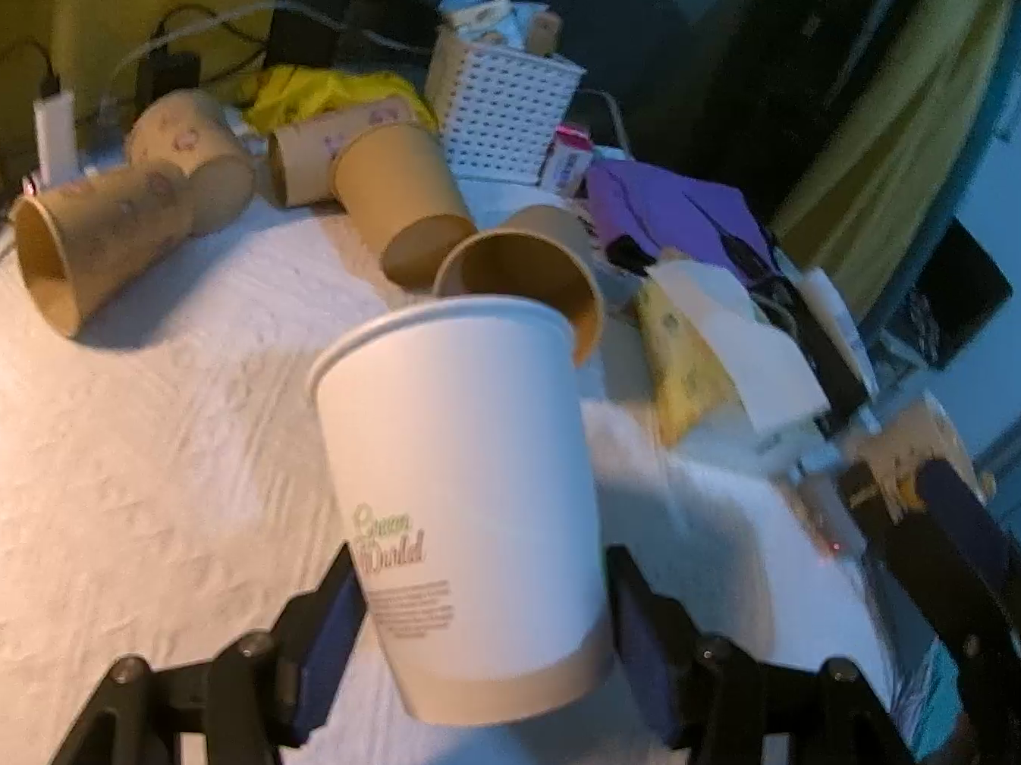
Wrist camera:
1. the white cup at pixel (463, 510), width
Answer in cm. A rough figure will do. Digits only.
6
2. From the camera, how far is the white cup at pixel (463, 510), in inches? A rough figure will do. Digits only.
3
